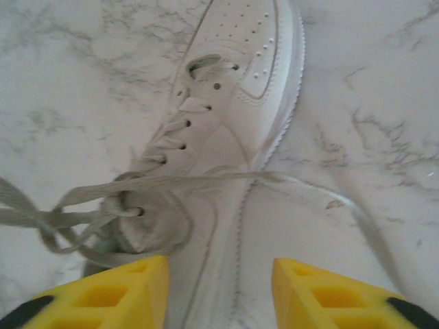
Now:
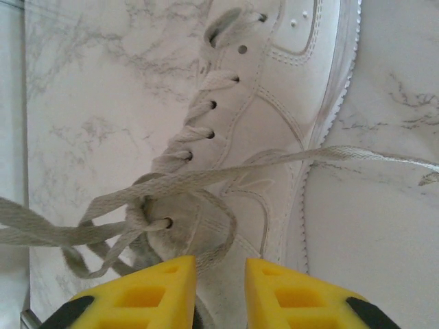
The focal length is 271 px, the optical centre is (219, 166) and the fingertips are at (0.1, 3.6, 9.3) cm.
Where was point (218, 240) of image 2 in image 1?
[179, 230]
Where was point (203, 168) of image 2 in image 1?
[174, 172]
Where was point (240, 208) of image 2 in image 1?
[197, 207]
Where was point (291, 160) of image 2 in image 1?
[240, 177]
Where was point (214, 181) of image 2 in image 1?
[182, 186]
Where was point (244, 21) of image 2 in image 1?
[222, 66]
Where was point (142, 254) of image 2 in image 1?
[106, 239]
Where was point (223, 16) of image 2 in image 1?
[205, 56]
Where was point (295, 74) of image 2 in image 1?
[252, 112]
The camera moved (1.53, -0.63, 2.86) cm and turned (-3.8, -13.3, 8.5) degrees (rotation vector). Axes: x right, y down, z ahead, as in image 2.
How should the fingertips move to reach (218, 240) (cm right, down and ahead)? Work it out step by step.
Same point in image 1: (179, 230)
Lens distortion: small
Without the rotation = (179, 230) rotated by (3.8, 13.3, -8.5) degrees = (251, 212)
Shift in x = 251 − 218 = 33 px
Pixels from centre = 251 − 219 = 32 px
Depth = (focal length × move right − pixels from centre × move ahead) / shift = (271 × 1.53 − 32 × 2.86) / 33 = (414.63 − 91.52) / 33 = 323.11 / 33 = 9.8 cm
Right of the camera = (x − centre x) × depth / focal length = (218 − 219) × 9.8 / 271 = 0.0 cm
Down from the camera = (y − centre y) × depth / focal length = (240 − 166) × 9.8 / 271 = 2.7 cm
From the fingertips = (right, down, depth) − fingertips = (0.0, 2.7, 9.8) − (0.1, 3.6, 9.3) = (-0.1, -0.9, 0.5) cm
Between the fingers? maybe
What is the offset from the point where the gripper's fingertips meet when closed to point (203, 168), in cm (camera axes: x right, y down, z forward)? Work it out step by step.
Same point in image 1: (174, 172)
Lens distortion: small
Without the rotation = (174, 172) rotated by (3.8, 13.3, -8.5) degrees = (237, 156)
Shift in x = 237 − 203 = 34 px
Pixels from centre = 237 − 219 = 18 px
Depth = (focal length × move right − pixels from centre × move ahead) / shift = (271 × 1.53 − 18 × 2.86) / 34 = (414.63 − 51.48) / 34 = 363.15 / 34 = 10.7 cm
Right of the camera = (x − centre x) × depth / focal length = (203 − 219) × 10.7 / 271 = -0.6 cm
Down from the camera = (y − centre y) × depth / focal length = (168 − 166) × 10.7 / 271 = 0.1 cm
From the fingertips = (right, down, depth) − fingertips = (-0.6, 0.1, 10.7) − (0.1, 3.6, 9.3) = (-0.7, -3.5, 1.4) cm
Between the fingers? no
